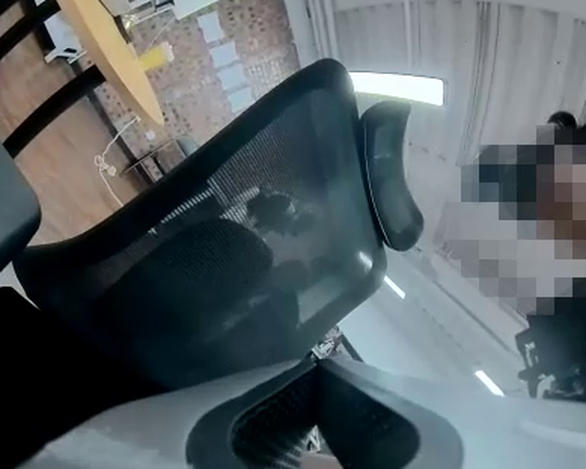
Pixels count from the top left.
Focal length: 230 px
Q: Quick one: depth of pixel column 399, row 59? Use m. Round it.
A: 1.6 metres
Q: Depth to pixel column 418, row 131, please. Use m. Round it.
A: 2.0 metres
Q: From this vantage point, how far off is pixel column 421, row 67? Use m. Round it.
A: 1.5 metres
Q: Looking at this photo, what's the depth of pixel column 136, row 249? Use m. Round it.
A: 0.2 metres
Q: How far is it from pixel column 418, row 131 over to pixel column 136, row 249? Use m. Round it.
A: 2.5 metres
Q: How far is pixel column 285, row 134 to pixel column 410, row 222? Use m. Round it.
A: 0.4 metres
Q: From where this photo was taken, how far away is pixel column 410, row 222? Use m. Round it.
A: 0.5 metres
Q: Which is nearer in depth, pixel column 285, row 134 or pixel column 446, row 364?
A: pixel column 285, row 134
